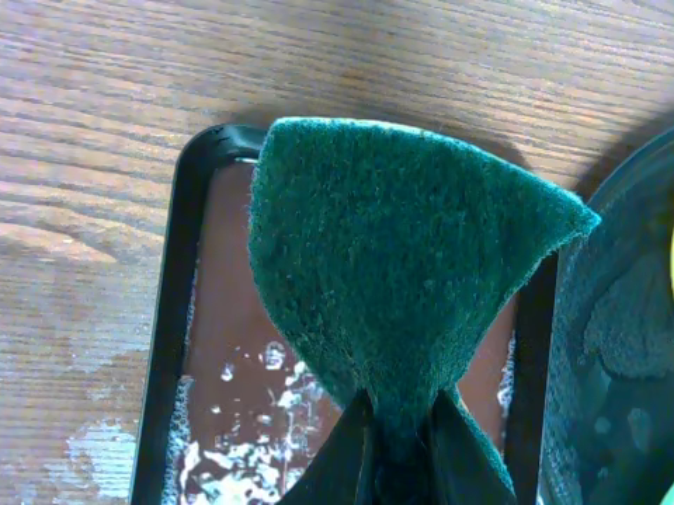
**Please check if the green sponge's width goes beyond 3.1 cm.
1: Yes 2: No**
1

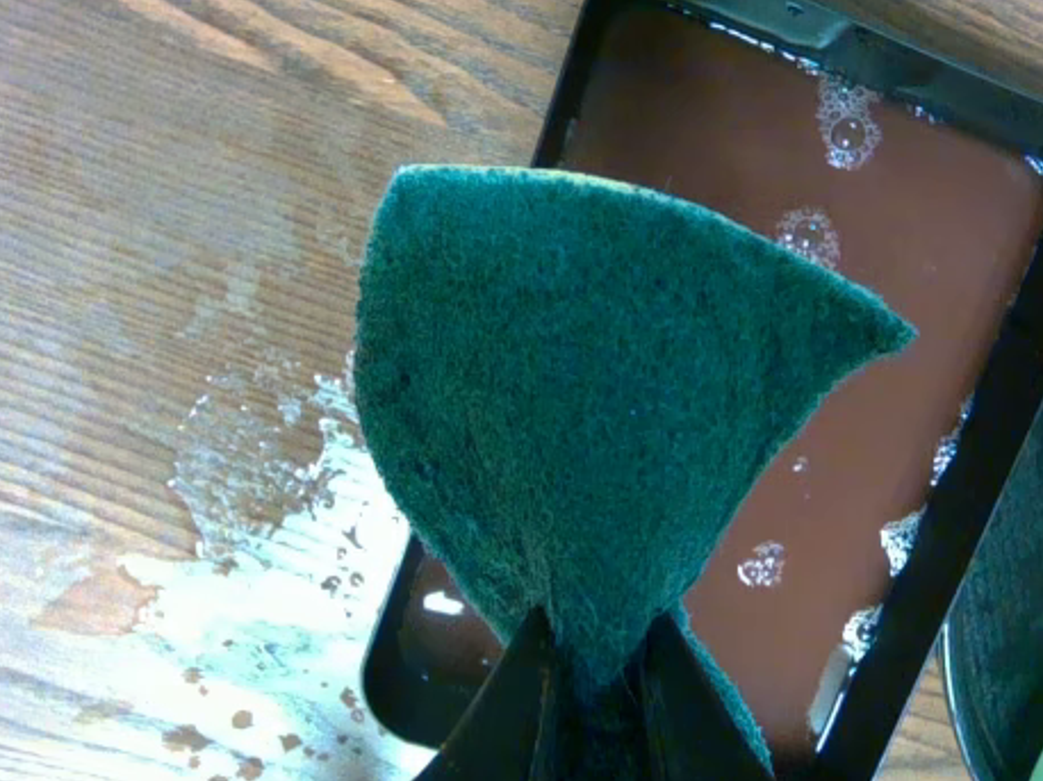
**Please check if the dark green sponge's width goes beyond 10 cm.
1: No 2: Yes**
1

